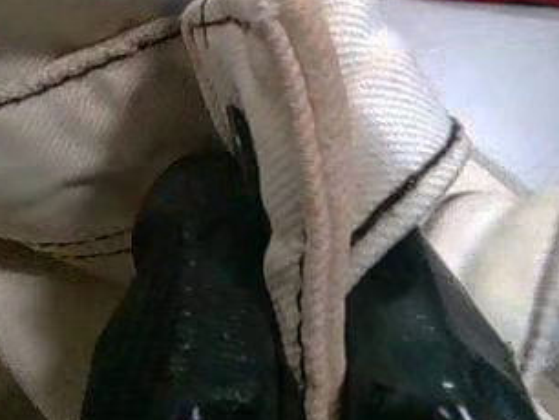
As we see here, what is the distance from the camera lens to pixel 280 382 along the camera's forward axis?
6.0 cm

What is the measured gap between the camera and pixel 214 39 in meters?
0.066

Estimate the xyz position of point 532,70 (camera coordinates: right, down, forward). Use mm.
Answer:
(105, -58, 313)

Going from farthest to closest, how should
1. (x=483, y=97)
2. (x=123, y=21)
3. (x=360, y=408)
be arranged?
(x=483, y=97)
(x=123, y=21)
(x=360, y=408)

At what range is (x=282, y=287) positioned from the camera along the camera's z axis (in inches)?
2.46

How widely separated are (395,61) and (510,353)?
0.089ft

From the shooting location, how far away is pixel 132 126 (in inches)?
3.56

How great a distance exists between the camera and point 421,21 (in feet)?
1.077

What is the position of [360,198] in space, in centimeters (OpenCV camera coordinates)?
(0.7, -0.1, 6.3)

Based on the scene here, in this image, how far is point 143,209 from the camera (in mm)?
76

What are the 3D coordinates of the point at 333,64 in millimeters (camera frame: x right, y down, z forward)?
(4, -12, 60)

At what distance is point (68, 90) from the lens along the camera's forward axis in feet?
0.288

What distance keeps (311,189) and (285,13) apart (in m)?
0.014

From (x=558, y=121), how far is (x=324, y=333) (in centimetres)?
25.9

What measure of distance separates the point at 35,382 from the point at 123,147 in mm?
33

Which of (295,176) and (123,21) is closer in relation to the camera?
(295,176)

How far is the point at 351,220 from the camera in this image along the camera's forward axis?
0.062 meters

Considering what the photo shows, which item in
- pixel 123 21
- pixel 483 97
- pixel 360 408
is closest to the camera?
pixel 360 408

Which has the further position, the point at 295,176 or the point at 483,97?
the point at 483,97

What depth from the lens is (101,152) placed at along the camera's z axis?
9.2 centimetres

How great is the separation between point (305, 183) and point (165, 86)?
0.112ft

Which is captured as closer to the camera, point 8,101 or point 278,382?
point 278,382

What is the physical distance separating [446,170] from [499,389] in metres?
0.018
